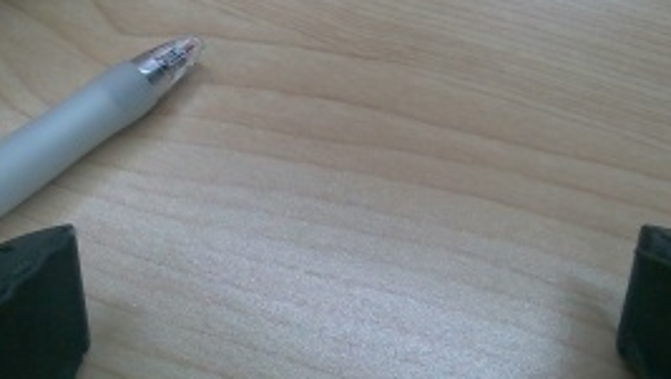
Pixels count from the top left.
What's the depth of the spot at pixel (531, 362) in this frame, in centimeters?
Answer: 9.6 centimeters
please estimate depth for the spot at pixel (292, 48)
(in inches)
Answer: 5.0 inches
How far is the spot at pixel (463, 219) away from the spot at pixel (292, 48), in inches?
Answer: 2.2 inches
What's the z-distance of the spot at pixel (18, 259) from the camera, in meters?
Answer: 0.069 meters
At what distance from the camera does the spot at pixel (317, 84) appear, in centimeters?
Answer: 12.3 centimeters
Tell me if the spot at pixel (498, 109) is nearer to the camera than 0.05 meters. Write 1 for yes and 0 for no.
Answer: 0
